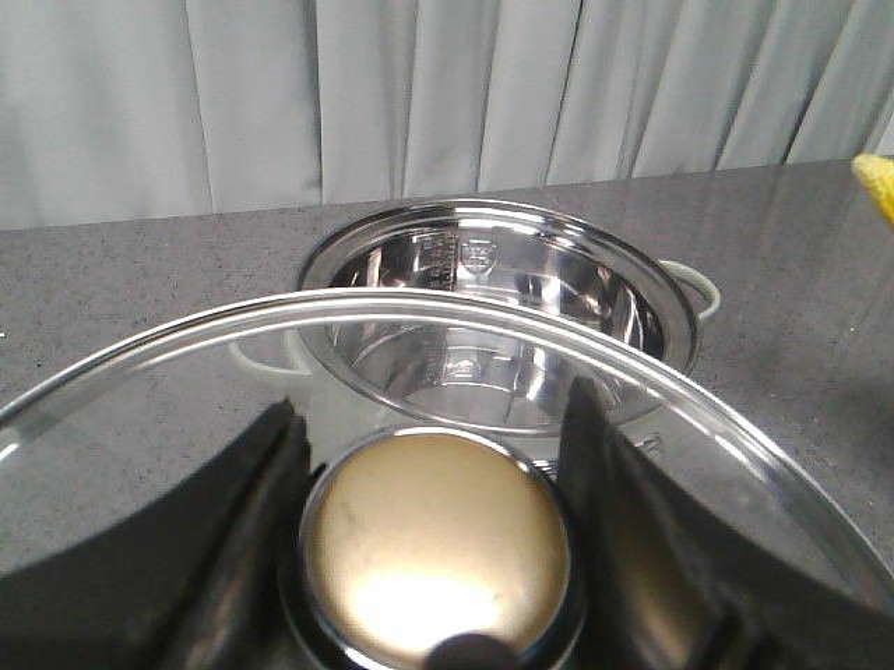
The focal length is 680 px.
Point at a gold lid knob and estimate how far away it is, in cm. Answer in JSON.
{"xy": [436, 536], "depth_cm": 9.5}
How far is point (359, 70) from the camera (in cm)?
68.9
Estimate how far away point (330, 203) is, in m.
0.77
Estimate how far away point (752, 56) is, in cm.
85.8
